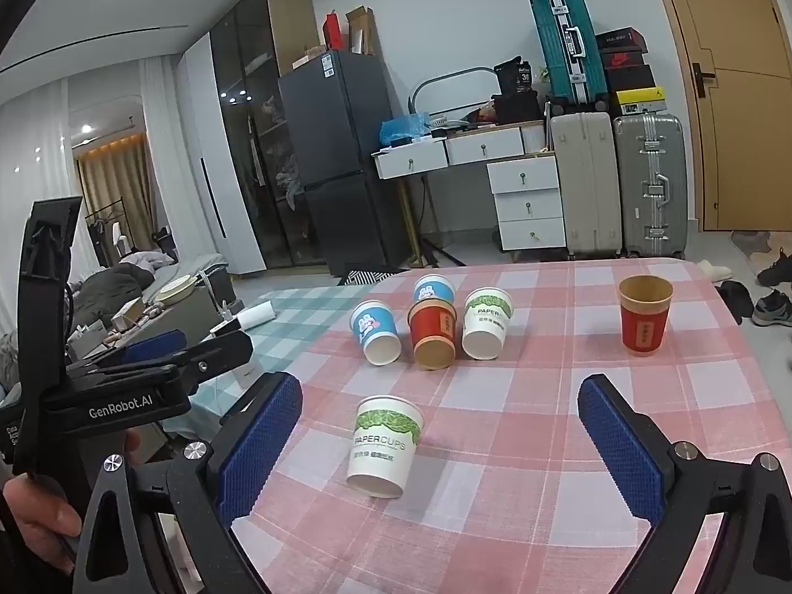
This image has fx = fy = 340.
[request] If the gripper always grabs whichever remaining object is closest to the camera, would it grab the red cup at (652,312) later than the blue cup at (373,325)?
[reply] No.
[request] If a background remover erased everything farther away than the nearer of the blue cup at (373,325) and the red cup at (652,312), would the blue cup at (373,325) survive?
[reply] No.
[request] Excluding the object nearer the left edge of the view, which one remains, the blue cup at (373,325) or the red cup at (652,312)?
[reply] The red cup.
[request] Suppose the red cup at (652,312) gets nudged to the left in the picture; would it end up more centred?
[reply] Yes.
